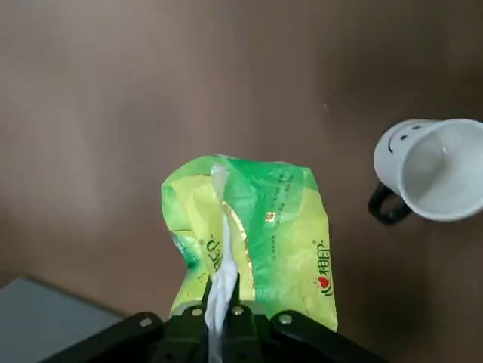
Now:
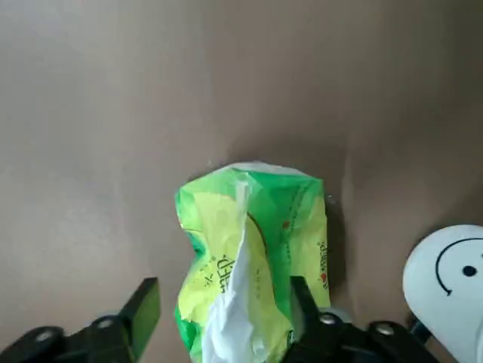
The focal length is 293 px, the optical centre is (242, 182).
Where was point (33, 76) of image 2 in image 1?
[135, 36]
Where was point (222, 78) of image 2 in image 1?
[253, 29]
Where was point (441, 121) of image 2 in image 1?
[398, 49]
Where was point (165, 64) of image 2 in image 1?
[217, 22]
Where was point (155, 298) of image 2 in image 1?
on the gripper
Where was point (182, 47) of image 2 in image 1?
[227, 10]
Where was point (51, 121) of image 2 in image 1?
[147, 64]
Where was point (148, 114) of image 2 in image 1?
[207, 56]
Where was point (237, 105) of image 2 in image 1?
[263, 47]
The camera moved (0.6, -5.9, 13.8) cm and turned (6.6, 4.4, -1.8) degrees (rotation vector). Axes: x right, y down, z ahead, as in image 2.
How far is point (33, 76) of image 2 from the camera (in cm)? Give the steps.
Match in image 1: (135, 36)
Lens distortion: small
With the camera's turn undone = (135, 36) rotated by (-6.6, -4.4, 1.8) degrees = (119, 69)
Parallax in x = 119 − 33 = 86 px
Pixels from centre = 119 − 242 = -123 px
Depth = (focal length × move right − pixels from centre × move ahead) / parallax = (293 × 0.6 − (-123) × 13.8) / 86 = (175.8 − (-1697.4)) / 86 = 1873.2 / 86 = 21.8 cm
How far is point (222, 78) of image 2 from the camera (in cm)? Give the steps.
Match in image 1: (253, 29)
Lens distortion: small
With the camera's turn undone = (253, 29) rotated by (-6.6, -4.4, 1.8) degrees = (235, 70)
Parallax in x = 235 − 222 = 13 px
Pixels from centre = 235 − 242 = -7 px
Depth = (focal length × move right − pixels from centre × move ahead) / parallax = (293 × 0.6 − (-7) × 13.8) / 13 = (175.8 − (-96.6)) / 13 = 272.4 / 13 = 21.0 cm
